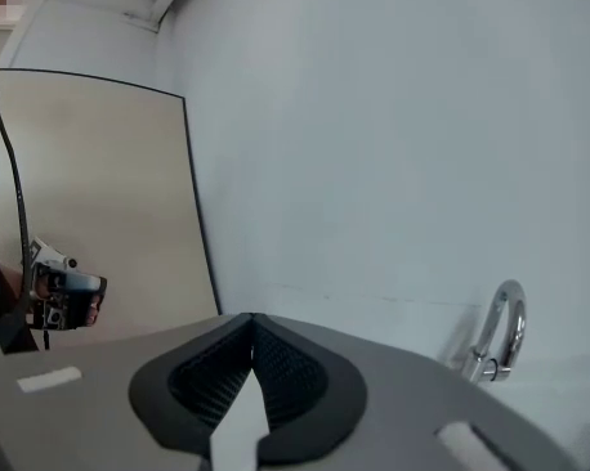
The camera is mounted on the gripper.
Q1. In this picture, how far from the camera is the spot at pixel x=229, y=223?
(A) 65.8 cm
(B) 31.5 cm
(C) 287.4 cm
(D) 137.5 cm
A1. A

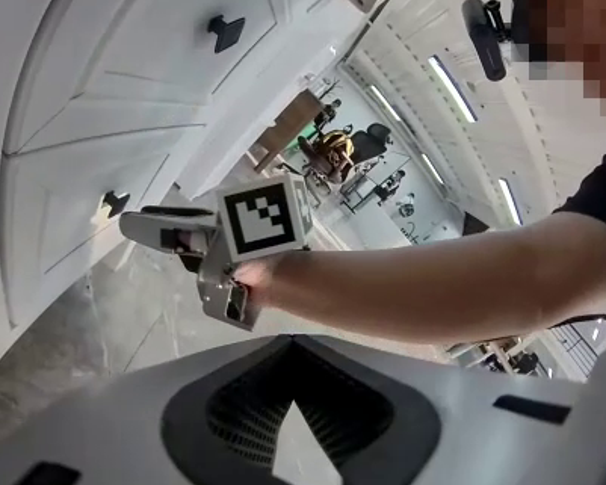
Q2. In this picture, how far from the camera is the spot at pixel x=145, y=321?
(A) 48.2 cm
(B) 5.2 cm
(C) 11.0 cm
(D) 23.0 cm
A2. A

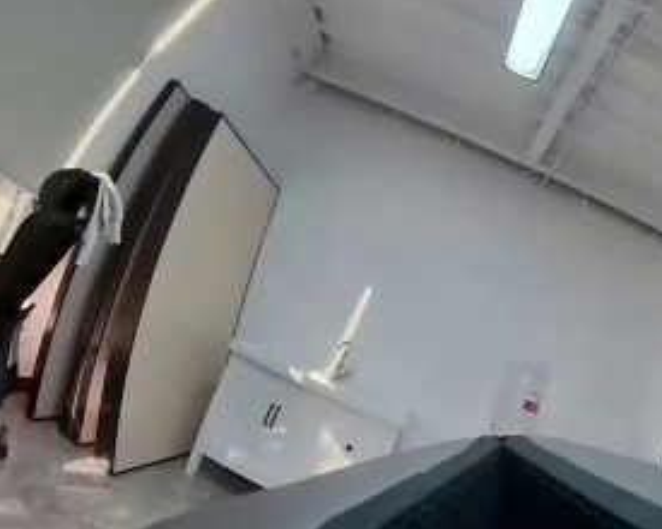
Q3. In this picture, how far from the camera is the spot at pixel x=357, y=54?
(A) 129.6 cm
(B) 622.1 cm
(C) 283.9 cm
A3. C

